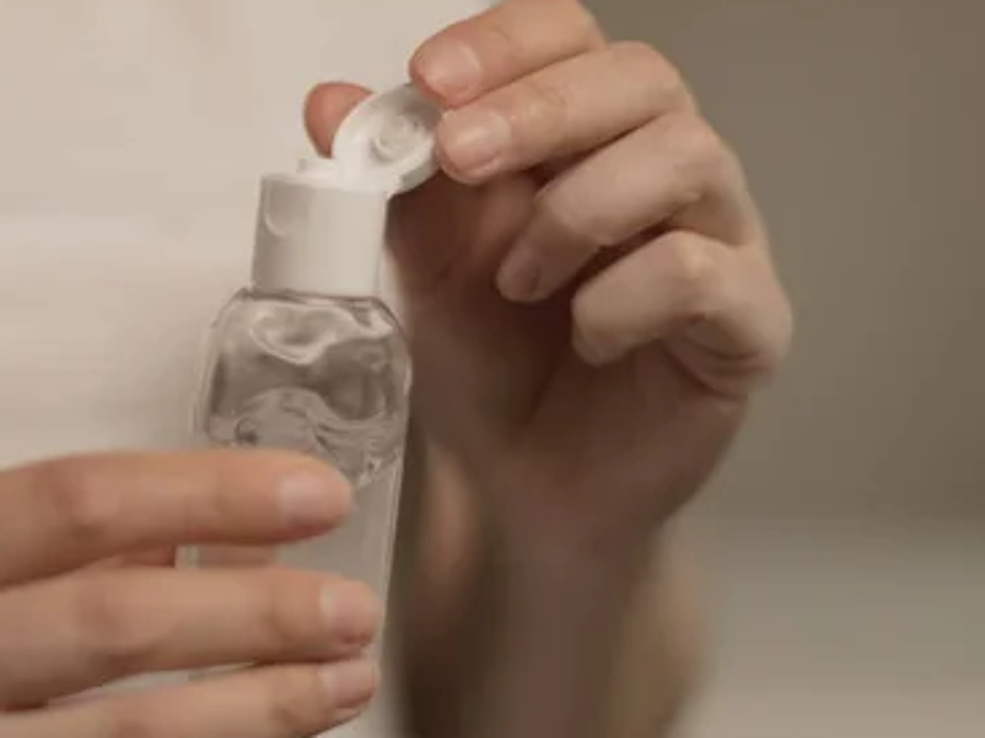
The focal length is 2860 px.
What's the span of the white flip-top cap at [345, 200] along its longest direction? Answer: My estimate is 3.9 cm.
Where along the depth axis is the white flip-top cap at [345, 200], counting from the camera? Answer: It's about 45.4 cm away.
